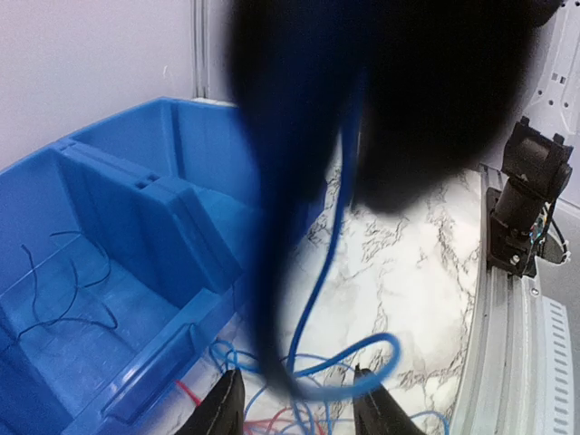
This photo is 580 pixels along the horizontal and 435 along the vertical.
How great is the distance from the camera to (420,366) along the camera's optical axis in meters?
0.205

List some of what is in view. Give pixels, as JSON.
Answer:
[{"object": "blue cable", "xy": [319, 281]}]

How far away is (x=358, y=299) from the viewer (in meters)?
0.256

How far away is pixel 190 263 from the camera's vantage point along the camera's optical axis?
17.9cm

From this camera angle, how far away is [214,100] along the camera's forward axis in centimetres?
74.0

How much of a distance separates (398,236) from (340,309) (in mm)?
123

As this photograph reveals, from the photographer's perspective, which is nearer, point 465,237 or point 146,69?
point 465,237

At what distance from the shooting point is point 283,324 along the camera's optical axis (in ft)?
0.764

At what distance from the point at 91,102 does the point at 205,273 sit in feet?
1.910

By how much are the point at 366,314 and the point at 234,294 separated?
0.372 ft

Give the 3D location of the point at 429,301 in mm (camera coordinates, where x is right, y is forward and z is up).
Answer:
(122, 256, -71)

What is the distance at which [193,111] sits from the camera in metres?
0.320

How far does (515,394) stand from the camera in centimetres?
17.9

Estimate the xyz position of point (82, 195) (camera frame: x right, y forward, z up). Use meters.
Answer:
(-0.191, 0.229, 0.026)

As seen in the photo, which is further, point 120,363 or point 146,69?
point 146,69

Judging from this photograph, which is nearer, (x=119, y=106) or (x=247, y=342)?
(x=247, y=342)

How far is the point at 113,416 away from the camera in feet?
0.387

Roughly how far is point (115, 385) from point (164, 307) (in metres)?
0.106
